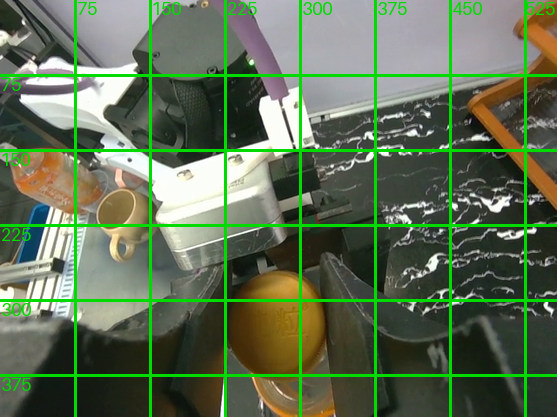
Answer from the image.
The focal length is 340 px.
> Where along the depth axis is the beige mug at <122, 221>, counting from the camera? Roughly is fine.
around 65 centimeters
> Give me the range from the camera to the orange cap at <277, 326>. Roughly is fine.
around 12 centimeters
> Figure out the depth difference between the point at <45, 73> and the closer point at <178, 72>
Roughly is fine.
around 16 centimeters
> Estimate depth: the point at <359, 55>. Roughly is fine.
around 63 centimeters
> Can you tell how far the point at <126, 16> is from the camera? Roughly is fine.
around 54 centimeters
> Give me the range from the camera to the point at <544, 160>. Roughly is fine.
around 53 centimeters
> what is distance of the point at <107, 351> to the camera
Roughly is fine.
around 4 centimeters
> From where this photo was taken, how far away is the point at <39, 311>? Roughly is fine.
around 67 centimeters
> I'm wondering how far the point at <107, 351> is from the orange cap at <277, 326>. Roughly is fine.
around 8 centimeters
